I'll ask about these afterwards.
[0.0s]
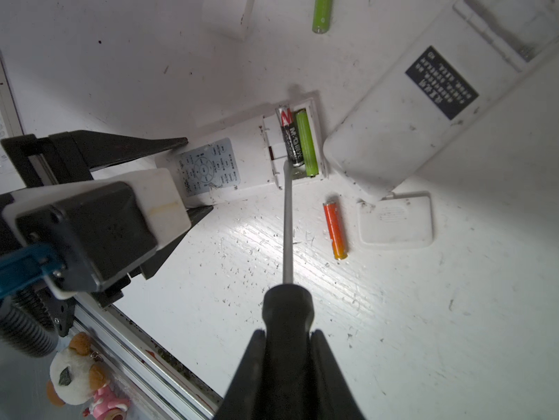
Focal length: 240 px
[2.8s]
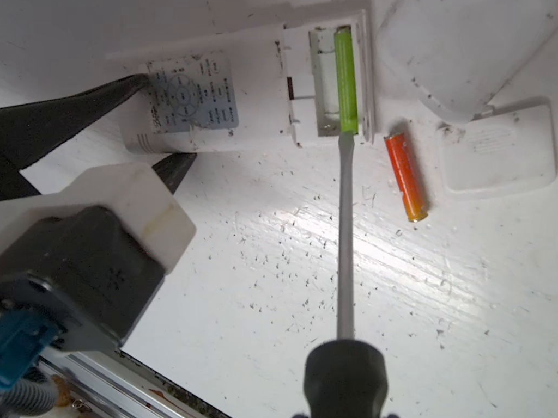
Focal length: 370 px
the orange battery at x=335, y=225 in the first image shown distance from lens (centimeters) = 17.6
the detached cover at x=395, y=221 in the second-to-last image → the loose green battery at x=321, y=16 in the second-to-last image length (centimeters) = 13.8
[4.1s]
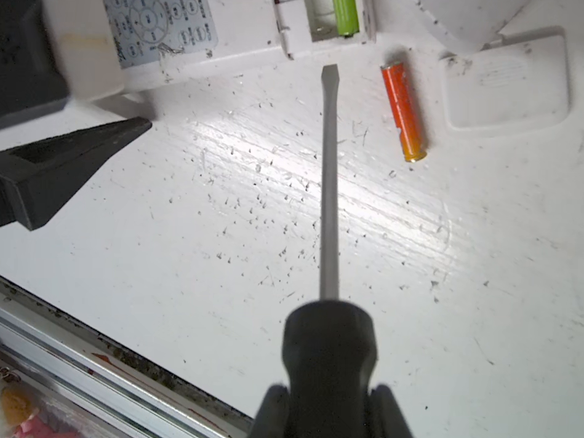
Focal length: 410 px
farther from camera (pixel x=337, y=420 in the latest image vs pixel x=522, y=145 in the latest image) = pixel x=522, y=145 in the latest image
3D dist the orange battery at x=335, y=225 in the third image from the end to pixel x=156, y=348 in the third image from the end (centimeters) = 30.4
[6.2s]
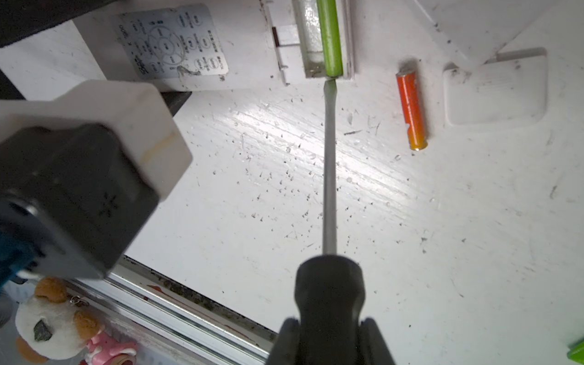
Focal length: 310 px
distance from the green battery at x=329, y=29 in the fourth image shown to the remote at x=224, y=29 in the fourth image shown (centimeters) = 5.6
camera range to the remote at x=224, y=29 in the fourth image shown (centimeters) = 16.2
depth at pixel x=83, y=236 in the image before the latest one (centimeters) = 29.5
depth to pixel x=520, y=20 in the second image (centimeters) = 12.5
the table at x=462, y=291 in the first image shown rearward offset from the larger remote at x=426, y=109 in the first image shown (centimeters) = 2.6
